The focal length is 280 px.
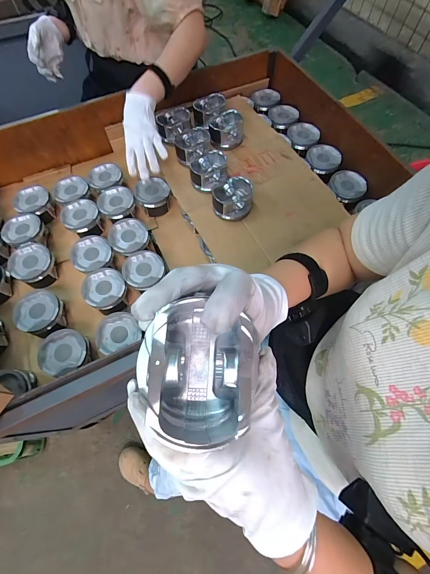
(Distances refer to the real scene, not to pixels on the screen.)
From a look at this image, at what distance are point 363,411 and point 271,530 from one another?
12.9 cm

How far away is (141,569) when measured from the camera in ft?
2.799

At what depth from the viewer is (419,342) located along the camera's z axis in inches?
8.83

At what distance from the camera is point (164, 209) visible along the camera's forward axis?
0.744m

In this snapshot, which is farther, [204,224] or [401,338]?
[204,224]

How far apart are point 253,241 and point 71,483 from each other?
3.307ft

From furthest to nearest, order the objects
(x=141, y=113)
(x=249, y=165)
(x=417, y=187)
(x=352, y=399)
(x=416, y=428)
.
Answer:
(x=249, y=165) > (x=141, y=113) > (x=352, y=399) > (x=417, y=187) > (x=416, y=428)

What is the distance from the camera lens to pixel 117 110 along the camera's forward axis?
77.4 centimetres

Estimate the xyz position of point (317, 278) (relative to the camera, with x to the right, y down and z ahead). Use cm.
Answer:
(12.0, -1.0, 32.5)

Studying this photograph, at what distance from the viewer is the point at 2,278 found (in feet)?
2.050

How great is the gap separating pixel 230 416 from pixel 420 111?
8.258 ft

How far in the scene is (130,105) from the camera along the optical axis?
0.635m

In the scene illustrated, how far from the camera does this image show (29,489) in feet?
3.058

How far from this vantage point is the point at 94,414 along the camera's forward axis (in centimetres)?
81.5

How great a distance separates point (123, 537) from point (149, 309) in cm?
109.8

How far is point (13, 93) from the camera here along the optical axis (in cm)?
115.0

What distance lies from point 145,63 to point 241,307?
0.933m

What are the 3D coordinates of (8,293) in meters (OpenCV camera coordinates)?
(-0.473, 0.016, 0.635)

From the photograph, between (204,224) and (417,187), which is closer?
(417,187)

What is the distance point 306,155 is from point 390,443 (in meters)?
0.757

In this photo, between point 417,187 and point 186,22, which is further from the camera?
point 186,22

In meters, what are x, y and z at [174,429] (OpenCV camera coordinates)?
(-0.028, 0.098, 0.191)

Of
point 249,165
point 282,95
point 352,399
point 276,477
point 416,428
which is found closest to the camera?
point 276,477
